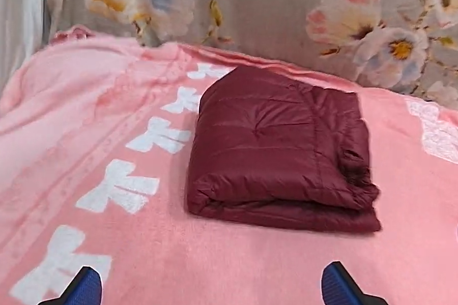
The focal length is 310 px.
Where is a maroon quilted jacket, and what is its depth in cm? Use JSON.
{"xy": [276, 150], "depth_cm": 37.6}
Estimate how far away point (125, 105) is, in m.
0.605
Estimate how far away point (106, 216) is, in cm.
37.4
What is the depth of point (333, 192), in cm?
34.1
